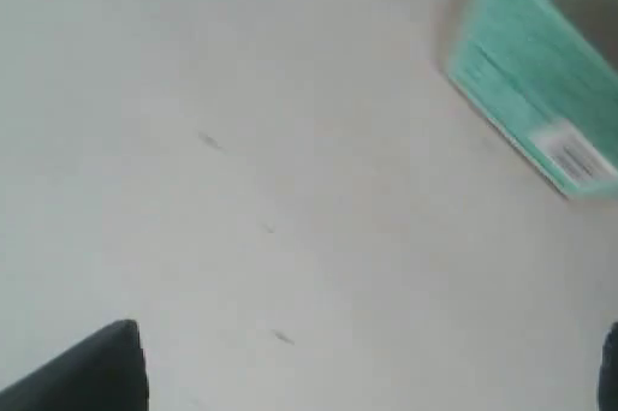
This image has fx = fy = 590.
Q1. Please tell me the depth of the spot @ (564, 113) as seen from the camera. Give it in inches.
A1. 6.6 in

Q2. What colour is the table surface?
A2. The surface is a pale greyish white.

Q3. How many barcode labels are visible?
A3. There is one barcode label visible.

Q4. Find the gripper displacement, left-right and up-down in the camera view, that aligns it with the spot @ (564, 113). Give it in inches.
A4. right: 2.1 in, then up: 1.5 in

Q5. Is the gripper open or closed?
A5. The gripper is open.

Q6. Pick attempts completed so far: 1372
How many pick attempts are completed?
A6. So far, 1372 pick attempts have been completed.

